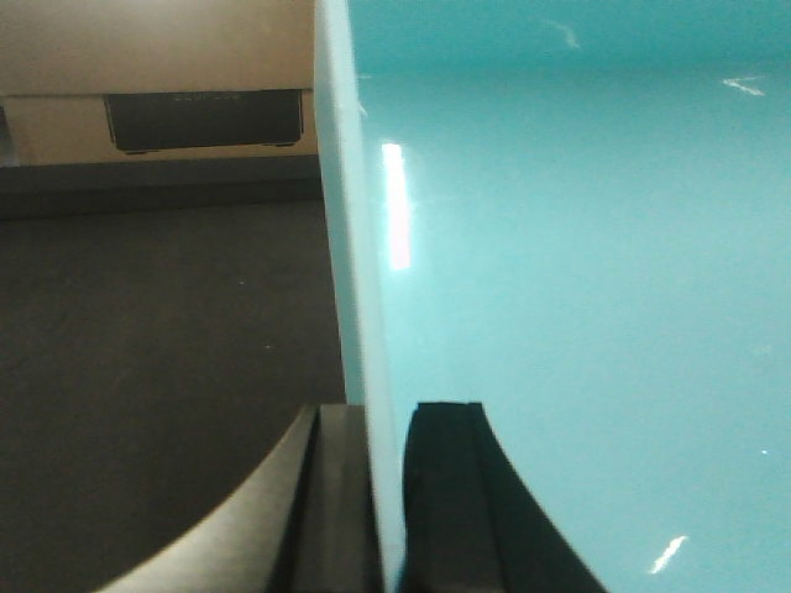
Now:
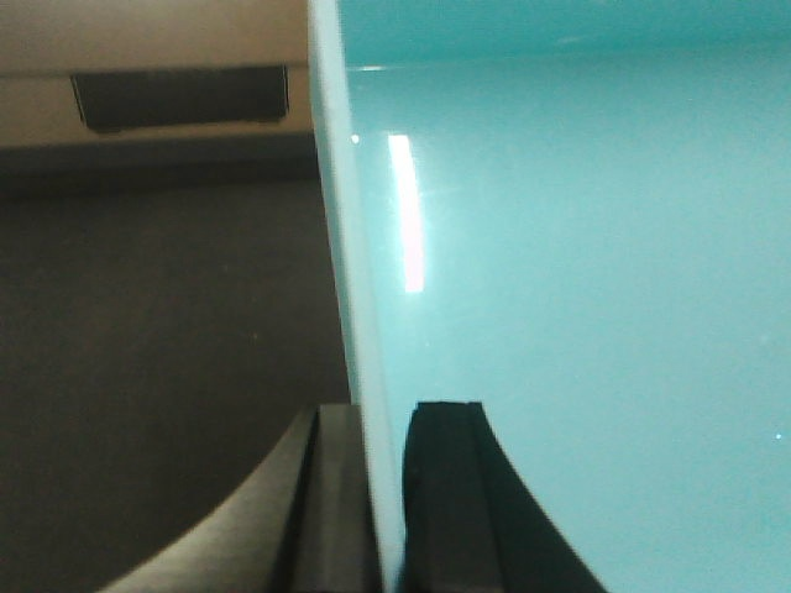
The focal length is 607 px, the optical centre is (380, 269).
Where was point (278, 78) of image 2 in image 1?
[294, 103]
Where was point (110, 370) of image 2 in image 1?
[130, 376]
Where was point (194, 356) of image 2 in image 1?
[211, 365]
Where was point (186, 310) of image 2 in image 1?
[203, 322]
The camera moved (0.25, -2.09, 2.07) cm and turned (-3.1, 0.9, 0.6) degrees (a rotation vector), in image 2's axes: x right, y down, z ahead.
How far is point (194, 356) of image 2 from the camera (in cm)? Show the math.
In image 1: (211, 365)
Lens distortion: small
With the camera's turn undone = (211, 365) rotated by (3.1, -0.9, -0.6) degrees = (203, 334)
Shift in y = 334 - 356 = -22 px
Pixels from centre = 334 - 269 = 65 px
Depth = (focal length * move down - pixels from centre * move ahead) / shift = (607 * (-2.09) - 65 * 2.07) / (-22) = (-1268.63 - 134.55) / (-22) = -1403.18 / (-22) = 63.8 cm
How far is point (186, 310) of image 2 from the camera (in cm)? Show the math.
In image 1: (203, 322)
Lens distortion: small
With the camera's turn undone = (203, 322) rotated by (3.1, -0.9, -0.6) degrees = (194, 291)
Shift in y = 291 - 310 = -19 px
Pixels from centre = 291 - 269 = 22 px
Depth = (focal length * move down - pixels from centre * move ahead) / shift = (607 * (-2.09) - 22 * 2.07) / (-19) = (-1268.63 - 45.54) / (-19) = -1314.17 / (-19) = 69.2 cm
